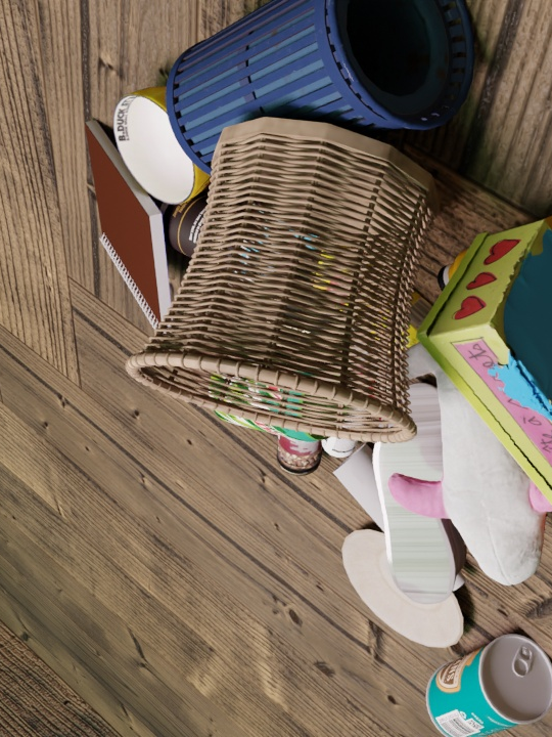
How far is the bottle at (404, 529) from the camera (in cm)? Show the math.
Opposite edges: (360, 448), (445, 597)
True size parallel to the image plane ≈ 19.9 cm
Size in the image = √((445 − 360)² + (597 − 448)²) = 172 px
Focal length ≈ 940 px
Depth = focal length × true size / size in the image = 940 × 19.9 / 172 = 108.8 cm
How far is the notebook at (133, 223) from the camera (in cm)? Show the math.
Opposite edges: (86, 121), (155, 326)
True size parallel to the image plane ≈ 24.9 cm
Size in the image = √((155 − 86)² + (326 − 121)²) = 216 px
Depth = focal length × true size / size in the image = 940 × 24.9 / 216 = 108.4 cm
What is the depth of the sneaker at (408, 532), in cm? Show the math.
Opposite edges: (409, 385), (434, 603)
True size parallel to the image plane ≈ 23.4 cm
Size in the image = √((434 − 409)² + (603 − 385)²) = 219 px
Depth = focal length × true size / size in the image = 940 × 23.4 / 219 = 100.4 cm
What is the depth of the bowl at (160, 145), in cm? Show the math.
Opposite edges: (129, 94), (183, 202)
True size parallel to the image plane ≈ 12.3 cm
Size in the image = √((183 − 129)² + (202 − 94)²) = 121 px
Depth = focal length × true size / size in the image = 940 × 12.3 / 121 = 95.6 cm
